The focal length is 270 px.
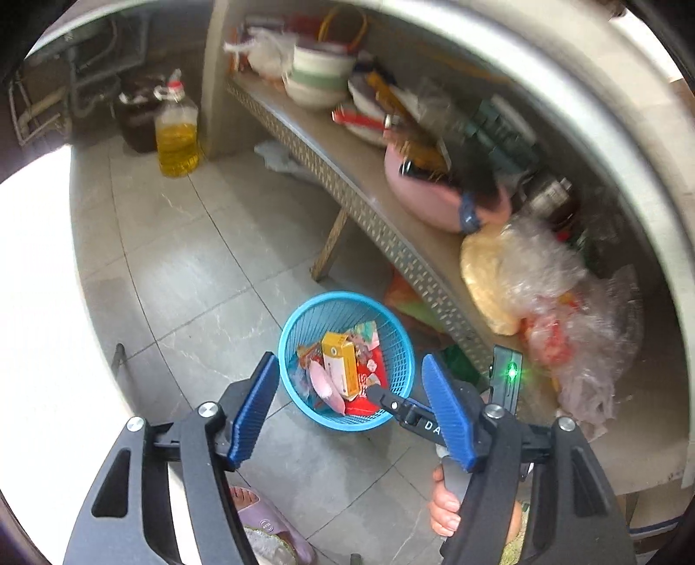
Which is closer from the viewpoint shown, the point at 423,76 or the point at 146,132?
the point at 423,76

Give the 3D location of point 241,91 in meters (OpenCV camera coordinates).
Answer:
(-0.284, -0.544, 0.525)

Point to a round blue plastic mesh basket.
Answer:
(296, 322)

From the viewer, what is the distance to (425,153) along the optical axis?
33.1 centimetres

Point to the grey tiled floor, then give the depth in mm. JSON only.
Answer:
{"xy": [196, 244], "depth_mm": 656}

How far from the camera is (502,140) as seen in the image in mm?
442

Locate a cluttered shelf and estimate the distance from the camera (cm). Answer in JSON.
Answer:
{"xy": [339, 144], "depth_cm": 47.8}

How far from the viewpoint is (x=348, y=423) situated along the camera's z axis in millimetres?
418

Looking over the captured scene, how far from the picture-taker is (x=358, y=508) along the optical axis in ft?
1.582

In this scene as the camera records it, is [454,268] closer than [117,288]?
Yes

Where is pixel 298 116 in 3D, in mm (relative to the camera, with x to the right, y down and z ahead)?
(-109, -390, 491)

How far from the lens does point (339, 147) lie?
0.470m

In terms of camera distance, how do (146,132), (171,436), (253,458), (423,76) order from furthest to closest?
(146,132) > (423,76) > (253,458) > (171,436)

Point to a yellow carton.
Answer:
[341,363]

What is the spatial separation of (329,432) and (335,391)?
140mm

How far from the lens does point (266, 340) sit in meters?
0.611

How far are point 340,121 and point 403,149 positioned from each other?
0.095 m

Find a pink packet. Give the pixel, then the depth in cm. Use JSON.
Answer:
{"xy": [324, 385], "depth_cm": 49.0}

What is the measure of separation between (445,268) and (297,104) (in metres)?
0.508

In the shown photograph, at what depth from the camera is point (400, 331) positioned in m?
0.490

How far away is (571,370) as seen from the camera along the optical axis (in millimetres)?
305

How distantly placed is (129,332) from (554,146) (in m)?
1.052
